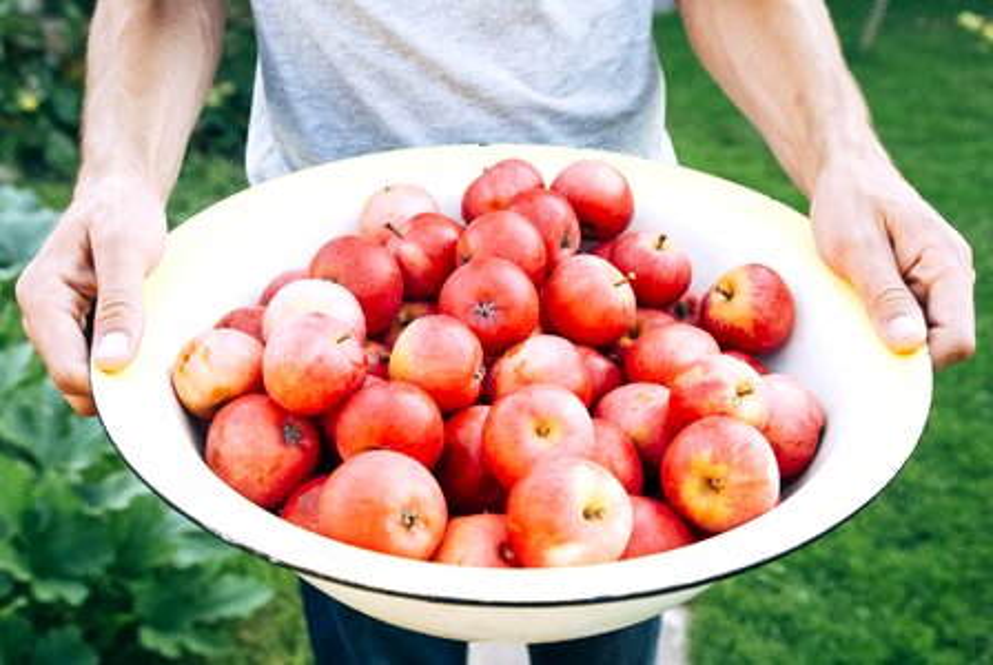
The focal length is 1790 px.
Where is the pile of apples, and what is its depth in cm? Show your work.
Position in the image: (504, 380)
Endpoints: (176, 375), (819, 402)
Size in pixels = sqrt((819 - 176)**2 + (402 - 375)**2) = 644 px
Actual size ~ 35.8 cm
Distance from the camera = focal length * actual size / size in pixels = 1790 * 35.8 / 644 = 99.5 cm
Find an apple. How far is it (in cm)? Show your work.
Position in the image: (384, 506)
Endpoints: (322, 490), (446, 522)
Size in pixels = sqrt((446 - 322)**2 + (522 - 490)**2) = 128 px
Actual size ~ 6.6 cm
Distance from the camera = focal length * actual size / size in pixels = 1790 * 6.6 / 128 = 92.3 cm
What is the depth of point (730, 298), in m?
1.064
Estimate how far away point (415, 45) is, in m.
1.196
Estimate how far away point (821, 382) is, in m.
1.020
